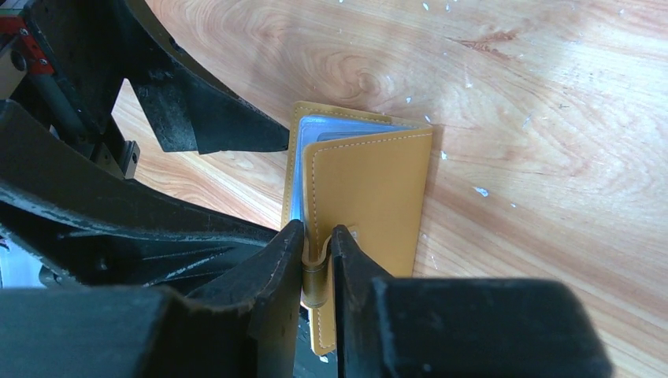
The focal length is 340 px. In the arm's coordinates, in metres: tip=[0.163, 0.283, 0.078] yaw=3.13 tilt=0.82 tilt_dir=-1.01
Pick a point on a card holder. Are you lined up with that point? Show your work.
Card holder: at (358, 151)
Going straight down, the gripper lands at: (375, 197)
Offset right in the image ~ 0.015 m (as if seen from straight overhead; perspective puts the point's pixel left of the landing spot)
Offset up in the image ~ 0.033 m
Image right, in the arm's axes = (cos(yaw), sin(yaw)) = (cos(3.13), sin(3.13)) = (-1.000, 0.012)
Image up, in the arm's axes = (-sin(yaw), cos(yaw)) = (-0.012, -1.000)
Move = offset right * image right + offset up * image up = 0.015 * (-1.000, 0.012) + 0.033 * (-0.012, -1.000) = (-0.015, -0.033) m
New position = tip + move = (0.163, 0.283) + (-0.015, -0.033) = (0.148, 0.250) m
Distance to move = sqrt((-0.015)**2 + (-0.033)**2) = 0.036 m
Lined up (within 0.02 m)? 0.036 >= 0.02, so no
